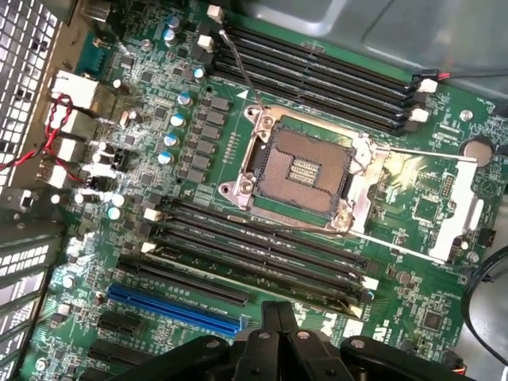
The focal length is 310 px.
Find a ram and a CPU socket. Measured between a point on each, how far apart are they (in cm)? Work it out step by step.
Ram: at (254, 279), depth ≈ 20.3 cm
CPU socket: at (305, 171), depth ≈ 21.8 cm
Gap across the image ≈ 8.0 cm
Depth gap = 21.8 − 20.3 = 1.5 cm
Distance = √(gap across the image² + depth gap²) = √(8.0² + 1.5²) = 8.1 cm
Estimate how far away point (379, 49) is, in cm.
20.9
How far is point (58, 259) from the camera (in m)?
0.21
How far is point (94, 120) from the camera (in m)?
0.21
